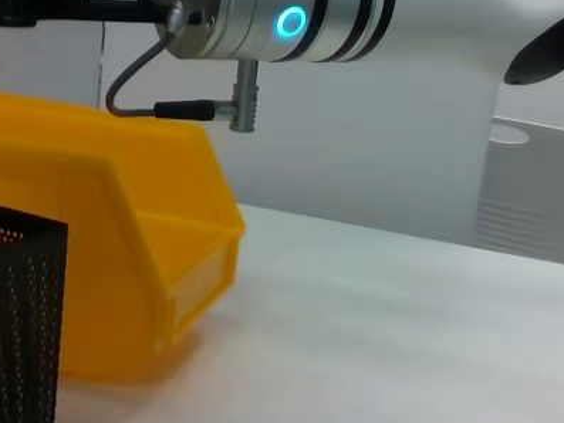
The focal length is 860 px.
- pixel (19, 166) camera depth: 41.0 centimeters
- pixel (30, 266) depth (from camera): 30.3 centimeters
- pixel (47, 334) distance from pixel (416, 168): 62.9 centimeters
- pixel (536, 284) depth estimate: 71.2 centimeters
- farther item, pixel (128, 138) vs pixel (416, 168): pixel (416, 168)
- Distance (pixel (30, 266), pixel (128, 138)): 23.7 centimeters
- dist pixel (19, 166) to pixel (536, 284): 45.3 centimeters
